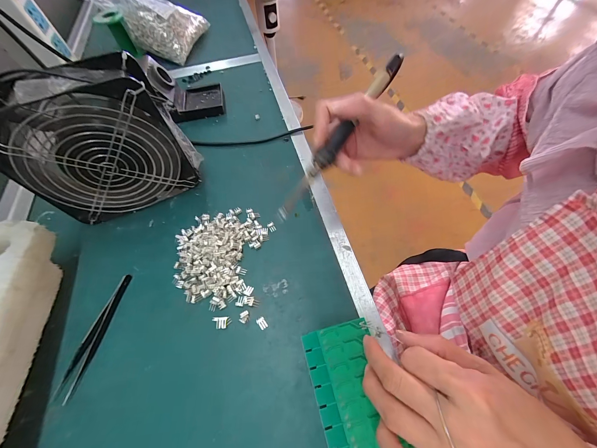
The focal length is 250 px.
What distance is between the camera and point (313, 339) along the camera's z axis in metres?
0.230

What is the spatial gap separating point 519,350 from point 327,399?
17.3 centimetres

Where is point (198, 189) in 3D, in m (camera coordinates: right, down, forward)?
(-0.135, -0.045, 0.337)

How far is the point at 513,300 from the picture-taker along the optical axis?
0.219 m

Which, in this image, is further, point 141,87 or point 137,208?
point 137,208

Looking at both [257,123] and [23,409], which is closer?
[23,409]

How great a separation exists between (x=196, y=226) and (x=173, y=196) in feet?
0.210

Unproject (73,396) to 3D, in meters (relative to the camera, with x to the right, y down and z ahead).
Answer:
(-0.201, 0.155, 0.224)

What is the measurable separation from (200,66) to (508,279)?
1.895ft

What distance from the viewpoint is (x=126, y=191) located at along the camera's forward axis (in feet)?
0.969

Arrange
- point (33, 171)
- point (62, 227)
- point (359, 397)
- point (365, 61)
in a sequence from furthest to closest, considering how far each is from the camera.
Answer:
point (365, 61)
point (62, 227)
point (33, 171)
point (359, 397)

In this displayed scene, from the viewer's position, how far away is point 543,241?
194mm

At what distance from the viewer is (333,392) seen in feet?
0.687

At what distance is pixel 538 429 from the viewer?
5.59 inches

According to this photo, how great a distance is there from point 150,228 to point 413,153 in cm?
33.9

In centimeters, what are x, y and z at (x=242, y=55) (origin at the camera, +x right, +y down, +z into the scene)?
(-11.2, -33.7, 50.4)

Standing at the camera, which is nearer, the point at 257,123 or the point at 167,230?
the point at 167,230

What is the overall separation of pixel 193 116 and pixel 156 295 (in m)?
0.285

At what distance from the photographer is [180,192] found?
0.335 m

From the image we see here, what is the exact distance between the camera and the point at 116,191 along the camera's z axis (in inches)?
11.37

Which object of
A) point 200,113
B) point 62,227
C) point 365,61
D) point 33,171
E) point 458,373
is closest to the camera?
point 458,373

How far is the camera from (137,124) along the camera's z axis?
9.56 inches

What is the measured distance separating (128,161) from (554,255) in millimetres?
393
